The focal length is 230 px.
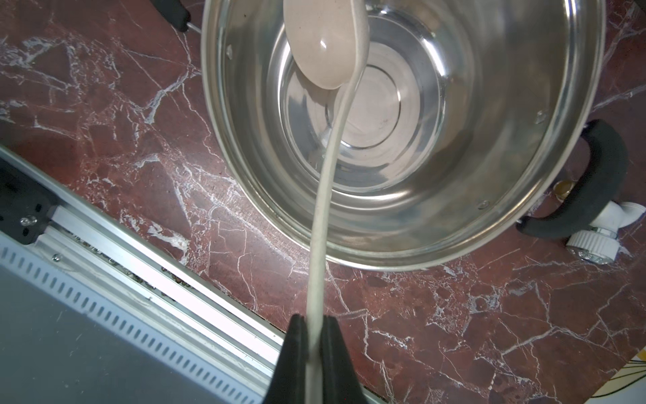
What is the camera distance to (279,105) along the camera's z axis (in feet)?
0.838

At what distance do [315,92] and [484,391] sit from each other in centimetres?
46.7

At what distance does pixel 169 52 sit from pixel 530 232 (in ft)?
1.241

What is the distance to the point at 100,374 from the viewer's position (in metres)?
0.319

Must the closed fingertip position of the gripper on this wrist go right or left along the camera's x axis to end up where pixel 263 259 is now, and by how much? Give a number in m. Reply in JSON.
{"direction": "left", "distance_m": 0.072}

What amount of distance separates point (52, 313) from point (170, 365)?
0.167 meters

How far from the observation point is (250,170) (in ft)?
0.561

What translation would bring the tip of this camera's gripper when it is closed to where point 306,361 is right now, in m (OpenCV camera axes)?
(-0.004, -0.002, -0.022)

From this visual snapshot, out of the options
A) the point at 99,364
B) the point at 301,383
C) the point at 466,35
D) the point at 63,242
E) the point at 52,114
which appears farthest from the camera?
the point at 99,364

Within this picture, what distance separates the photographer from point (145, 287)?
305 mm

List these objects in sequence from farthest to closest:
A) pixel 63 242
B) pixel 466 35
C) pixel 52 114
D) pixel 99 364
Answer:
pixel 99 364 → pixel 63 242 → pixel 52 114 → pixel 466 35

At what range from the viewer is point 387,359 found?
0.328m

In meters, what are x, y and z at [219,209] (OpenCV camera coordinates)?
(-0.123, 0.013, 0.285)

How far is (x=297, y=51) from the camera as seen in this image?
205 mm

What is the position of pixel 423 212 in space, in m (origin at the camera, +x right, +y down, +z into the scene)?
(0.101, 0.013, 0.217)

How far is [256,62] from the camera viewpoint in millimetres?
200

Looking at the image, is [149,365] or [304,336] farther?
[149,365]

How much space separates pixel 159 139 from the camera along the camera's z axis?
26.9cm

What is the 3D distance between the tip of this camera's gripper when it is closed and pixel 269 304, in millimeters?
240

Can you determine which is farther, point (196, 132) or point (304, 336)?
point (196, 132)

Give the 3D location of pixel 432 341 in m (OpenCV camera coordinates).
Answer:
(0.165, 0.191, 0.323)

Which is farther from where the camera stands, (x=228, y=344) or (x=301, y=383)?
(x=228, y=344)

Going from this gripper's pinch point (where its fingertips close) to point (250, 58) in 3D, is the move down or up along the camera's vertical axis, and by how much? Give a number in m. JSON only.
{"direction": "up", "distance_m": 0.160}

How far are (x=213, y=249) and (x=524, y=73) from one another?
354 mm

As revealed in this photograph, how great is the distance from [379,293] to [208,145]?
0.925 feet

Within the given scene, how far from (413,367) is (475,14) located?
401 millimetres

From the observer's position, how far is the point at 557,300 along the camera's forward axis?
313 mm
